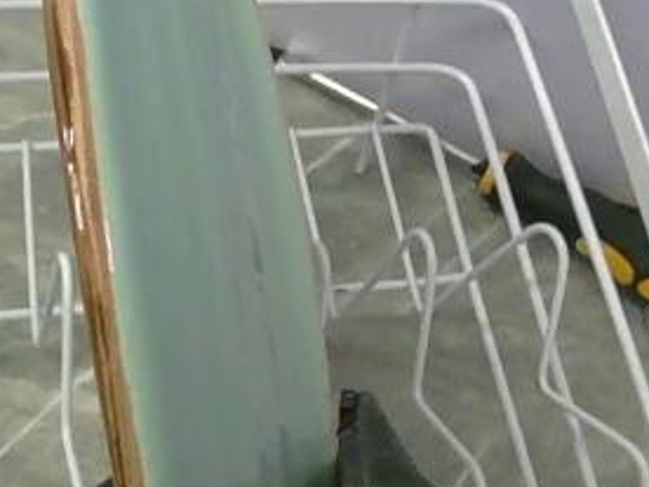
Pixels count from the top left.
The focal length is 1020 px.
| lens-to-point x=271, y=462 distance | 96 mm. |
| lens-to-point x=27, y=168 distance | 353 mm. |
| lens-to-point x=593, y=123 distance | 353 mm. |
| lens-to-point x=5, y=201 distance | 347 mm. |
| lens-to-point x=579, y=429 distance | 338 mm. |
